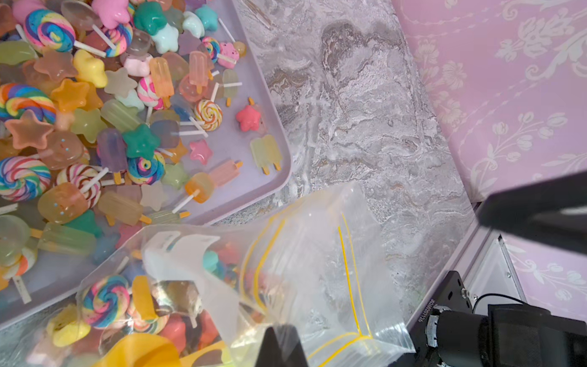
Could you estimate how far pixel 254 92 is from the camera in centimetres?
28.9

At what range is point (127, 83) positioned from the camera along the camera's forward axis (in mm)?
199

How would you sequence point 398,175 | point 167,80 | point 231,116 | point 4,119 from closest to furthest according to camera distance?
point 4,119, point 167,80, point 231,116, point 398,175

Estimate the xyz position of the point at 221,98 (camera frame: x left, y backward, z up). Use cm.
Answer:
(6.9, -26.5, 7.5)

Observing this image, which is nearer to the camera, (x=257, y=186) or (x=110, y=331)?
(x=110, y=331)

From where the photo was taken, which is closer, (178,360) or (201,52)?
(178,360)

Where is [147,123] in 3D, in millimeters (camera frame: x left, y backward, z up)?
(115, -218, 44)

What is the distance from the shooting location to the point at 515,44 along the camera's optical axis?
478 mm

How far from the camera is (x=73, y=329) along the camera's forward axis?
15.4 cm

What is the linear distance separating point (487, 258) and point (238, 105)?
1.716 ft

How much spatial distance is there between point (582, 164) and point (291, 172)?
1.640ft

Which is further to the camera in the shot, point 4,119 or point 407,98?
point 407,98

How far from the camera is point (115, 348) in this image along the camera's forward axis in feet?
0.488

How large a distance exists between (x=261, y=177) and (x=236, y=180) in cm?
2.8

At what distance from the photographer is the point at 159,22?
0.207 m

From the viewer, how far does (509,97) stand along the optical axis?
1.664 ft

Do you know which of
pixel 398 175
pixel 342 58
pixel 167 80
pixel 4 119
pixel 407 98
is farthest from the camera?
pixel 407 98

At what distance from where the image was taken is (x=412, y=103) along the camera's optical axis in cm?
48.8

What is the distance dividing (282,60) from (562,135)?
0.480 meters

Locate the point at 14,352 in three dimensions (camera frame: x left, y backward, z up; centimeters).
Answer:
(16.1, -15.8, -9.1)

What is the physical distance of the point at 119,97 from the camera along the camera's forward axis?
198 mm

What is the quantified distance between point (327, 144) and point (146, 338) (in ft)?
0.849

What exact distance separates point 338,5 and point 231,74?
0.237 meters
